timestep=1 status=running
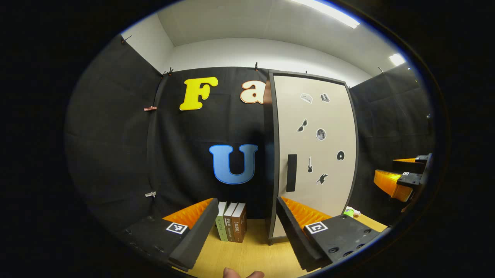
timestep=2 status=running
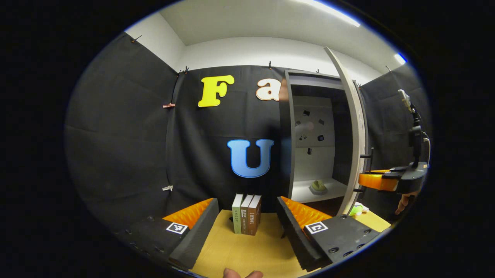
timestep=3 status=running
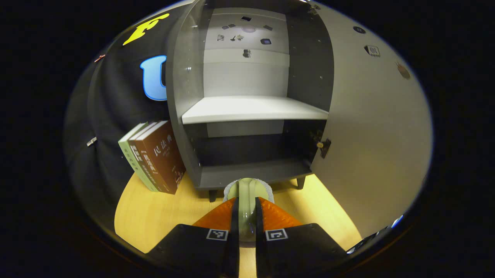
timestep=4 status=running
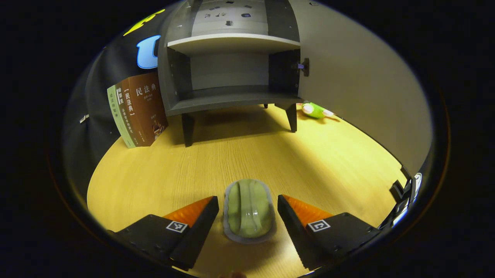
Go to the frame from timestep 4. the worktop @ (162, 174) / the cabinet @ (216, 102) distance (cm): 23
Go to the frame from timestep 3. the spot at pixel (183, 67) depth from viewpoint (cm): 19
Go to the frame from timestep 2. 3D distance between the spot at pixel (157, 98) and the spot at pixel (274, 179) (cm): 109
